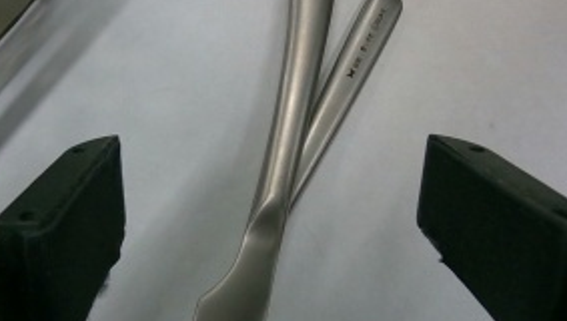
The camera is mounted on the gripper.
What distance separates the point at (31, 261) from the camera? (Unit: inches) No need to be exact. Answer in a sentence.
The estimated depth of the point at (31, 261) from the camera is 2 inches.

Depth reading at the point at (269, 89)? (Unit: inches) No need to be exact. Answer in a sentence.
The point at (269, 89) appears at a camera distance of 6 inches.

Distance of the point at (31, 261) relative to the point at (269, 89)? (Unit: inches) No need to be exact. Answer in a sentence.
The straight-line distance between the point at (269, 89) and the point at (31, 261) is 4 inches.

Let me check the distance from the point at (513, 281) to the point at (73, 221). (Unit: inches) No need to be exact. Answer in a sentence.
The Euclidean distance from the point at (513, 281) to the point at (73, 221) measures 3 inches.

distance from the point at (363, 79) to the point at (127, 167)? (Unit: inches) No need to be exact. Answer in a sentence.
The vector from the point at (363, 79) to the point at (127, 167) has a length of 3 inches.

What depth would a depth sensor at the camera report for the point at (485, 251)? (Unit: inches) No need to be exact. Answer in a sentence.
Relative to the camera, the point at (485, 251) sits at a depth of 3 inches.

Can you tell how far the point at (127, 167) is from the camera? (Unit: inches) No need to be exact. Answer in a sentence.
The depth of the point at (127, 167) is 6 inches.

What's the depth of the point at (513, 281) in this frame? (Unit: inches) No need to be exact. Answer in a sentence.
The point at (513, 281) has a depth from the camera of 3 inches.

